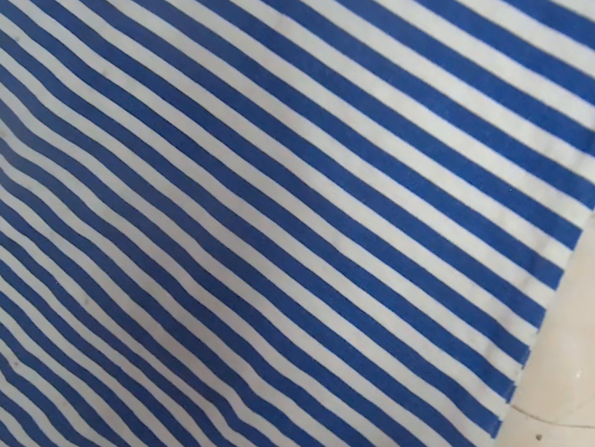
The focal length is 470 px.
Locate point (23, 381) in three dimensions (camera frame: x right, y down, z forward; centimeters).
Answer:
(-10.4, 5.7, 18.6)

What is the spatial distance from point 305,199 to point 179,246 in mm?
46

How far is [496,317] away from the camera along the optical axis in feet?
0.383

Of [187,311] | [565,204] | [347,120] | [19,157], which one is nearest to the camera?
[565,204]

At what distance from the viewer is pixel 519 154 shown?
0.115 meters

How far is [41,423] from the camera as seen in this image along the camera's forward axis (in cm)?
18.2

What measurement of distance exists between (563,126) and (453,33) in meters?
0.035

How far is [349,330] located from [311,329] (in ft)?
0.039

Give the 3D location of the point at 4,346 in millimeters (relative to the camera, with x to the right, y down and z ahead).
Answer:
(-112, 45, 189)

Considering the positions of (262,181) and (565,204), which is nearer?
(565,204)

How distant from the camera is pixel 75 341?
17.5 cm

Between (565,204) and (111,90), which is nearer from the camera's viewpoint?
(565,204)

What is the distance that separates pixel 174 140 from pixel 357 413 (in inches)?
3.82

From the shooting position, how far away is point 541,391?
112mm

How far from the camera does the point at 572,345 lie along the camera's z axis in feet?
0.358

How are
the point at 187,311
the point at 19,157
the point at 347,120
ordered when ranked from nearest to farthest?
the point at 347,120 < the point at 187,311 < the point at 19,157

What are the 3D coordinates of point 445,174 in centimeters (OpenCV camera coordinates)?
(3.9, -1.2, 12.3)

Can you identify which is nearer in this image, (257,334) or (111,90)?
(257,334)

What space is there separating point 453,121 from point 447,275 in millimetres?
37

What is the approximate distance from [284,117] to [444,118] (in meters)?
0.045

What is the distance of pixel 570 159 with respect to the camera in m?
0.111

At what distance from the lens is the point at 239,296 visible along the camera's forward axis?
0.147 m

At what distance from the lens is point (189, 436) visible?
15.6 cm
